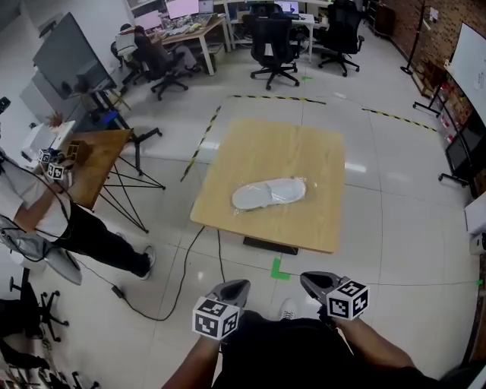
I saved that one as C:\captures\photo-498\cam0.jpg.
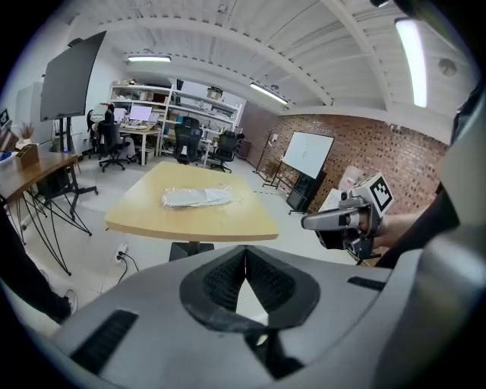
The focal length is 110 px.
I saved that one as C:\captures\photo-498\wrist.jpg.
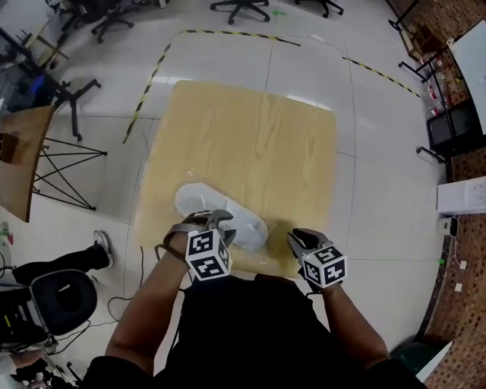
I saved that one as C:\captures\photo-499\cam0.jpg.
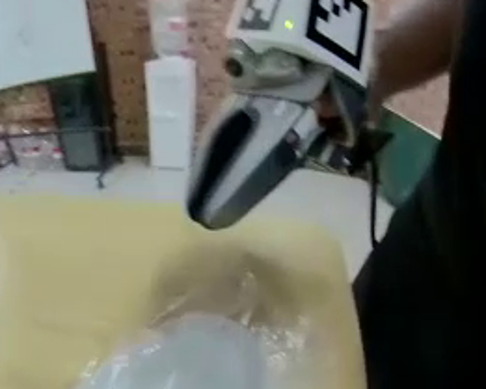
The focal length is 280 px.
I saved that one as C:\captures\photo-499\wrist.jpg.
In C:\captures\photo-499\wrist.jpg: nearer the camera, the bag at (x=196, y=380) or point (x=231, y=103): the bag at (x=196, y=380)
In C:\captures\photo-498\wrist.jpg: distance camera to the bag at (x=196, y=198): 0.40 metres
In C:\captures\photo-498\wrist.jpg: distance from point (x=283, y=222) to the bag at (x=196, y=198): 1.75 metres
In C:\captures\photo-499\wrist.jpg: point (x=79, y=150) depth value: 2.09 metres
